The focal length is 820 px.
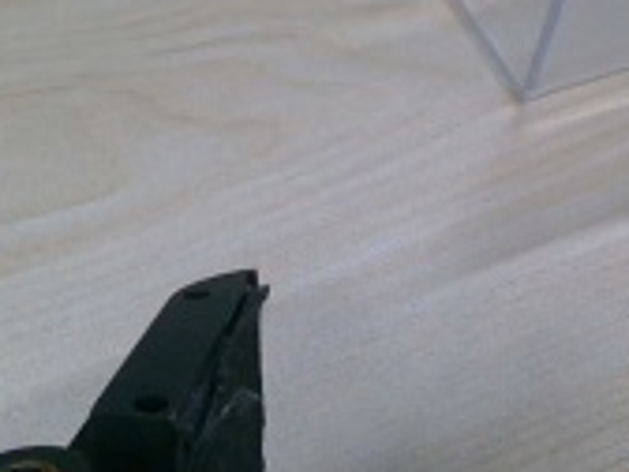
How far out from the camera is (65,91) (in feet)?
0.575

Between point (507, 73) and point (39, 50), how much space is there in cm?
10.0

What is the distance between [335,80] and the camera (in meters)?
0.178

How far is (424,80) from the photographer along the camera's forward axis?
0.178 metres

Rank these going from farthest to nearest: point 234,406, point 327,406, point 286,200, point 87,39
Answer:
point 87,39
point 286,200
point 327,406
point 234,406

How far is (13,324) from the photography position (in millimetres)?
146

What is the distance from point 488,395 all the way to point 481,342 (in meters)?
0.010

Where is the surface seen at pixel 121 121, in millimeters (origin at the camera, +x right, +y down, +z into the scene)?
(-39, -23, 171)

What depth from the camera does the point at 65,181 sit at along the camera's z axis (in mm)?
163

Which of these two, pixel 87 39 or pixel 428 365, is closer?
pixel 428 365

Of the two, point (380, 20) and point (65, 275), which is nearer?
point (65, 275)

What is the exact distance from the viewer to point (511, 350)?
14.4 centimetres

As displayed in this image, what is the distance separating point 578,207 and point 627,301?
0.073 feet

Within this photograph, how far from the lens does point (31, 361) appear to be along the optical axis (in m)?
0.143

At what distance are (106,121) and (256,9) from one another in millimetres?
44

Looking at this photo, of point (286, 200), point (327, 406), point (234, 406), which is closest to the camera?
point (234, 406)

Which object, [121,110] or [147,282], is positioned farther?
[121,110]

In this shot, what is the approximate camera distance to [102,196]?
0.161m

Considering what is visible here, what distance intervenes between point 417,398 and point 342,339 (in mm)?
17

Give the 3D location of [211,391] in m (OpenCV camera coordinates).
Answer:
(-0.010, 0.016, 0.082)

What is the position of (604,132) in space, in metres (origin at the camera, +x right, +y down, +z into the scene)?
(0.062, -0.022, 0.171)

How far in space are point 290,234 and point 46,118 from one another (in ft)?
0.184

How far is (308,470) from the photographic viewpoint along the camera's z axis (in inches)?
5.21
